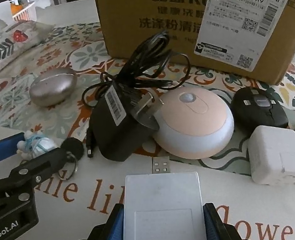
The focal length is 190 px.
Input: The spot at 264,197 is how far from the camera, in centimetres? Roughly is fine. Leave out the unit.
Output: 13
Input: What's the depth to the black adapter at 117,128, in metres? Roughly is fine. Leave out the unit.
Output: 0.13
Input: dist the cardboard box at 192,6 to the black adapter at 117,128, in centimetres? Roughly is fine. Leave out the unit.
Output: 15
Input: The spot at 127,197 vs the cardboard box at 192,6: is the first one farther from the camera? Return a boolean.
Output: False
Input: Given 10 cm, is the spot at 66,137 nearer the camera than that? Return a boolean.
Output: False
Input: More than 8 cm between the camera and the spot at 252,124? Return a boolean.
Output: True
